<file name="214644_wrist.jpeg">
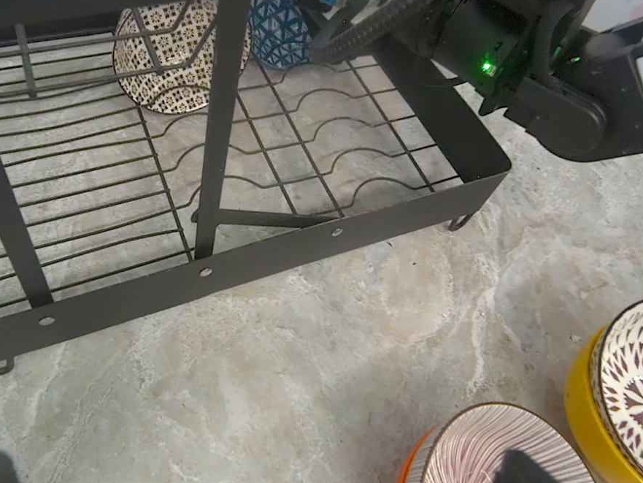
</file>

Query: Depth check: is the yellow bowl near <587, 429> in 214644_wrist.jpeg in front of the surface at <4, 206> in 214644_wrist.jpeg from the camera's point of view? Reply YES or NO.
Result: NO.
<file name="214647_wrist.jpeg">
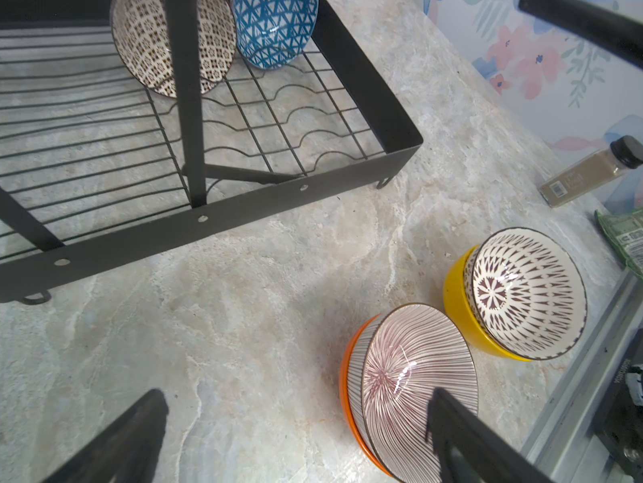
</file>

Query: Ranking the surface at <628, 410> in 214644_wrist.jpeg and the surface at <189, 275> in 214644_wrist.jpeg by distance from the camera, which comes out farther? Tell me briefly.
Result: Farther: the surface at <628, 410> in 214644_wrist.jpeg
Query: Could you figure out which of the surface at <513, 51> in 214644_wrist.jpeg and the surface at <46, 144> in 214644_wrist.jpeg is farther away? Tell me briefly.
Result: The surface at <46, 144> in 214644_wrist.jpeg, I'd say.
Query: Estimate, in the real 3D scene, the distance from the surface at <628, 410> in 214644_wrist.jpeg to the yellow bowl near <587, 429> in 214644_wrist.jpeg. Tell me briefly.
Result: It's about 4.6 cm.
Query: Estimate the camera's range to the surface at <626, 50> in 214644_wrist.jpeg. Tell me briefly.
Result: Its depth is about 28.8 cm.
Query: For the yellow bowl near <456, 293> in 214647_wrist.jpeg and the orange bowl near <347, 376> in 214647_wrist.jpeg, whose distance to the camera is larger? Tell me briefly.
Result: The yellow bowl is farther.
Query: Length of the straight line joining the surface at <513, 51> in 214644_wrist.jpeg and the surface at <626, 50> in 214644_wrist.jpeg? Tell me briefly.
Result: Roughly 6.0 cm.
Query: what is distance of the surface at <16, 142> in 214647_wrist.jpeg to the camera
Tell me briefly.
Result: It's 23.4 cm away.
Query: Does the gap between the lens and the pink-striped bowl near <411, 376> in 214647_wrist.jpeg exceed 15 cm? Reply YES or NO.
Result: YES.
